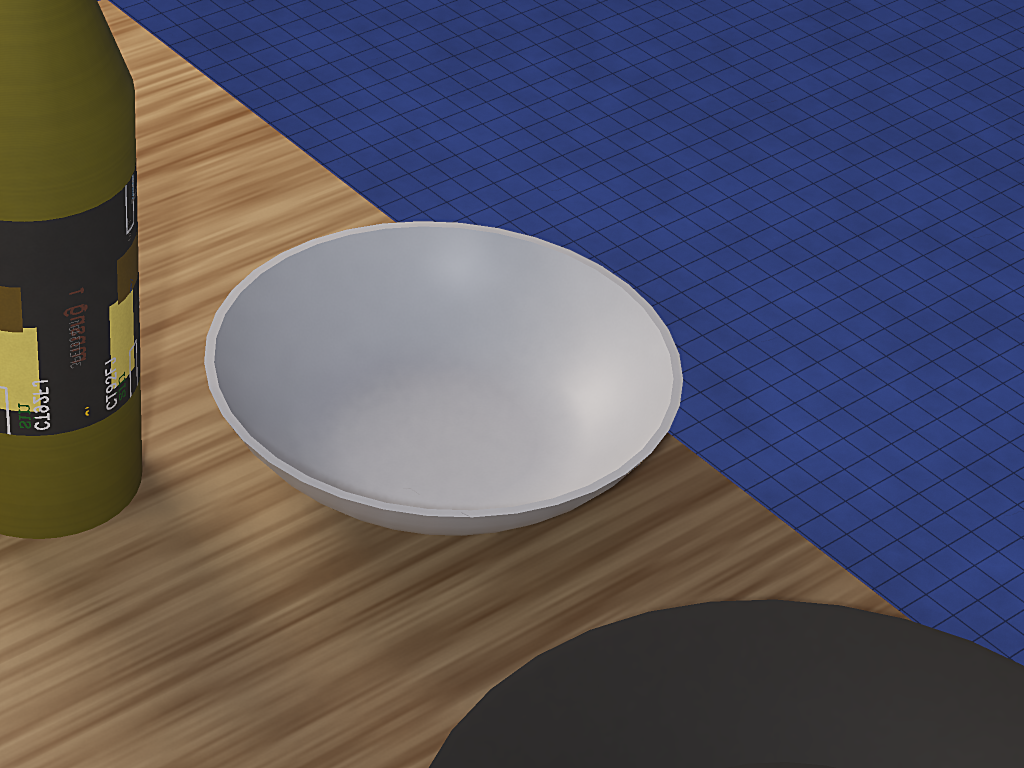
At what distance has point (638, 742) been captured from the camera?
0.677 m

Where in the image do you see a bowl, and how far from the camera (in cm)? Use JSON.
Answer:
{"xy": [443, 375], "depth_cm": 80.6}

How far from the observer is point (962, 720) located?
687 mm

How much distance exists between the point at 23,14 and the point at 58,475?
0.485 ft

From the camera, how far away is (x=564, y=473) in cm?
76.9

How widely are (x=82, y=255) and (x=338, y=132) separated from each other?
1726 mm

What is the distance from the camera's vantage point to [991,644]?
189.7 cm

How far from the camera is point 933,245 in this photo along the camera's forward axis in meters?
2.318

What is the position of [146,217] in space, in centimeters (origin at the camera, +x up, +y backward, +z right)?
(5.9, -86.9, -12.9)

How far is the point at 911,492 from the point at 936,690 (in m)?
1.356

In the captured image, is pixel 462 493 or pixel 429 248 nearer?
pixel 462 493

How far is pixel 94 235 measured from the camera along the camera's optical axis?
67.7 centimetres

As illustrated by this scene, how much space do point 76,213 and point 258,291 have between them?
4.89 inches

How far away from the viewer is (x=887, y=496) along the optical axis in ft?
6.647

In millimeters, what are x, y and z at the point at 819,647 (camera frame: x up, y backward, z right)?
(-75, -700, 87)

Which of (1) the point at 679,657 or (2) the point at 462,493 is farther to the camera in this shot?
(2) the point at 462,493

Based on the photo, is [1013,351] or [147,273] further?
[1013,351]

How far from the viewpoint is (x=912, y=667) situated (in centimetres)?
69.7
